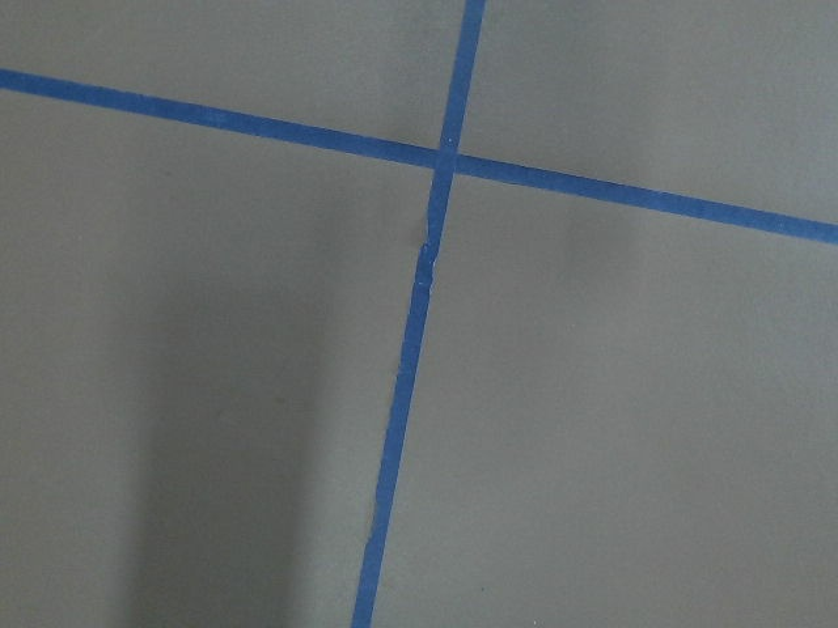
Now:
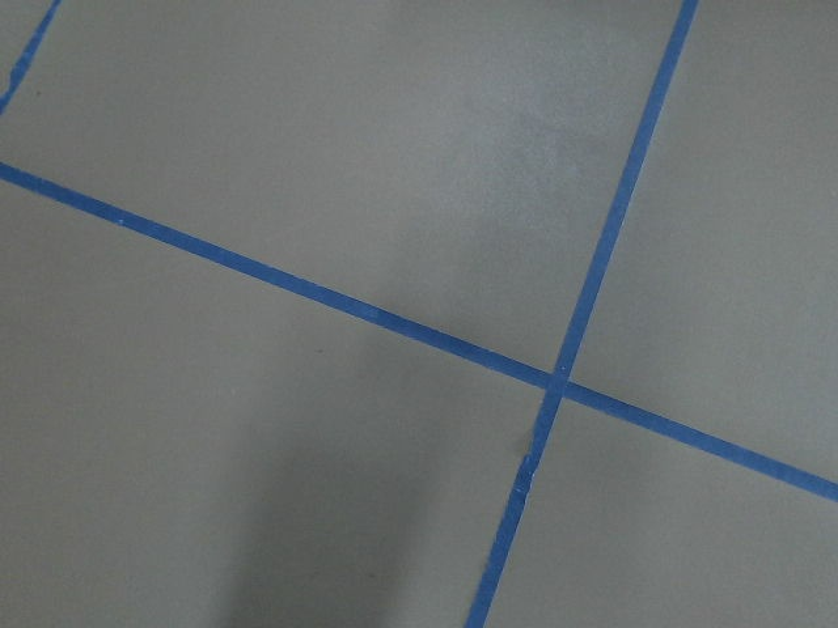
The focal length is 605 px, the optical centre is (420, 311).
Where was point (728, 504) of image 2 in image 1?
[647, 254]
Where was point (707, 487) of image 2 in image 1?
[623, 241]
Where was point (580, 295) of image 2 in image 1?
[457, 50]
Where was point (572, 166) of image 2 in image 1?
out of view
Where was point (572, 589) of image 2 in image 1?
[493, 372]
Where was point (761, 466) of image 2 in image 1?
[679, 208]
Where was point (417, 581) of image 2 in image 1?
[329, 397]
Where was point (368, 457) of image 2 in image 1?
[250, 280]
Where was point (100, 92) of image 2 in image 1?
out of view
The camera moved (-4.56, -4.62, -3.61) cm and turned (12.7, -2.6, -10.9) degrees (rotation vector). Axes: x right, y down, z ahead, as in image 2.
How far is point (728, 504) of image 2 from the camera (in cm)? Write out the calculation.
In image 1: (647, 254)
Lens distortion: small
Without the rotation = (647, 254) rotated by (-12.7, 2.6, 10.9) degrees = (676, 436)
Shift in y = 436 - 504 = -68 px
Pixels from centre = 436 - 311 = 125 px
Depth = (focal length · move down - pixels from centre · move ahead) / shift = (605 · (-4.62) - 125 · (-3.61)) / (-68) = (-2795.1 - (-451.25)) / (-68) = -2343.85 / (-68) = 34.5 cm
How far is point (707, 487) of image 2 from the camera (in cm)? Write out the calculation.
In image 1: (623, 241)
Lens distortion: small
Without the rotation = (623, 241) rotated by (-12.7, 2.6, 10.9) degrees = (652, 418)
Shift in y = 418 - 487 = -69 px
Pixels from centre = 418 - 311 = 107 px
Depth = (focal length · move down - pixels from centre · move ahead) / shift = (605 · (-4.62) - 107 · (-3.61)) / (-69) = (-2795.1 - (-386.27)) / (-69) = -2408.83 / (-69) = 34.9 cm
